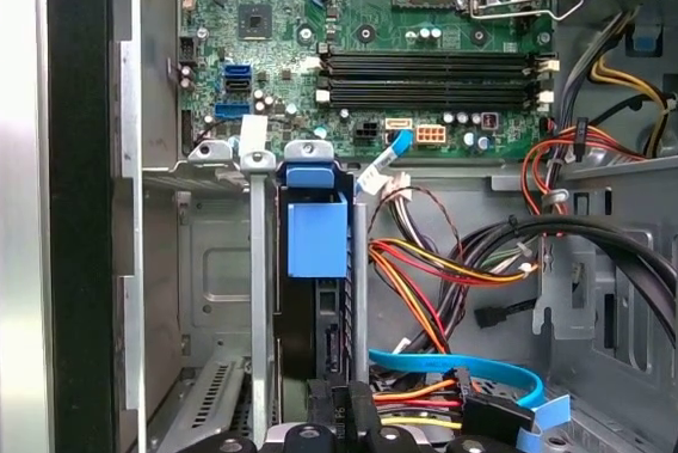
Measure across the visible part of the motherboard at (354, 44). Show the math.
Real size ≈ 24.3 cm
Endpoints: (180, 44), (550, 44)
Size in pixels = 550 − 180 = 370 px
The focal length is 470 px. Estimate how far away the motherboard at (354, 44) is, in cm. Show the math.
Distance from the camera = focal length × real size / size in pixels = 470 × 24.3 / 370 = 30.9 cm
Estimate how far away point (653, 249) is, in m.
0.226
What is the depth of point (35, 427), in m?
0.322
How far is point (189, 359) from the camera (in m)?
0.317
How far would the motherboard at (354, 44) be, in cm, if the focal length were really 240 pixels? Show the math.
Distance from the camera = focal length × real size / size in pixels = 240 × 24.3 / 370 = 15.8 cm
